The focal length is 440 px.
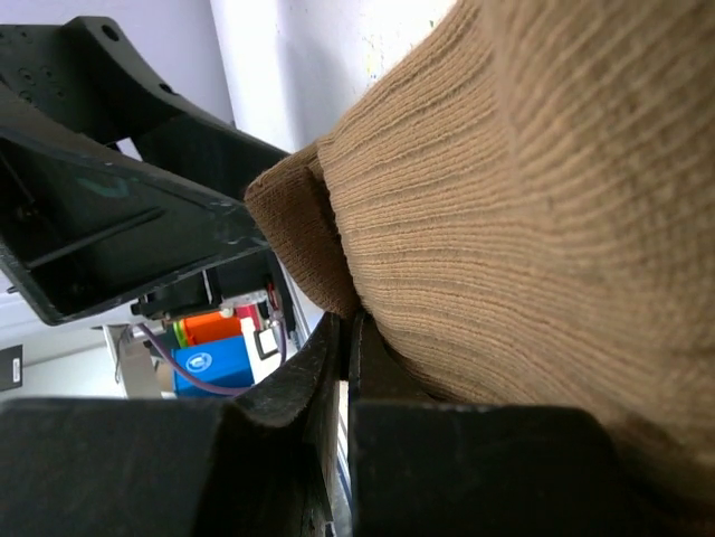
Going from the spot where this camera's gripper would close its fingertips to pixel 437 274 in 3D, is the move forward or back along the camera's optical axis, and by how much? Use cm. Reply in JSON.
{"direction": "back", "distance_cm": 6.0}

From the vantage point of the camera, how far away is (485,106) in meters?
0.061

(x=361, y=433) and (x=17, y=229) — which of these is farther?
(x=17, y=229)

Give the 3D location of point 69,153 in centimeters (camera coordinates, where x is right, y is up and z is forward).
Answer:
(-9.2, 3.5, 13.5)

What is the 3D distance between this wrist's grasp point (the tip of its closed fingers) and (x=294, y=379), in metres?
0.063

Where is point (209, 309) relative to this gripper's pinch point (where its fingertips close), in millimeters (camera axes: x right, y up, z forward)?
(-169, -29, 338)

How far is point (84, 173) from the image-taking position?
0.142 m

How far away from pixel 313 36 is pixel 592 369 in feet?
0.432

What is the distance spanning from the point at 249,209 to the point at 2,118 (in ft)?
0.261

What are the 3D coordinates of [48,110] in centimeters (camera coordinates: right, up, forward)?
(-12.7, 6.2, 17.3)

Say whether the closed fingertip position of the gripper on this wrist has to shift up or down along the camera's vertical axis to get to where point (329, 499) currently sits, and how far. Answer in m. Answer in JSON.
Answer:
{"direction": "down", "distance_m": 0.021}

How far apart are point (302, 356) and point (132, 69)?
0.166 metres

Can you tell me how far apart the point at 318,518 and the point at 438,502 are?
56mm

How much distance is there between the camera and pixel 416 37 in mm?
80

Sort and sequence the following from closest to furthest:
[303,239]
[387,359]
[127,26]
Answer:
[387,359]
[303,239]
[127,26]

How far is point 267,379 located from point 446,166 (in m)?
0.053

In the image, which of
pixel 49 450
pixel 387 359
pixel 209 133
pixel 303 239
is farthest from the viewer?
pixel 209 133

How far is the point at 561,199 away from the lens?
45 mm

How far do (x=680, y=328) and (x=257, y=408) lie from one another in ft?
0.189

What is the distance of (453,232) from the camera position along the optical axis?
0.080 m

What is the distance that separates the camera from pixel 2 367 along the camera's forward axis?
91.9 cm

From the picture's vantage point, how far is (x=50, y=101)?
17.5 centimetres

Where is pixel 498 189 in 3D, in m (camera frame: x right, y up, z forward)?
(0.019, 0.011, 0.064)

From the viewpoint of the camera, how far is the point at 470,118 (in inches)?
2.58

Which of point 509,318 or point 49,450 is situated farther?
point 509,318

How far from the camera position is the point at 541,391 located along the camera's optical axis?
68 millimetres

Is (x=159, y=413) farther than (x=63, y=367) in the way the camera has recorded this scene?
No
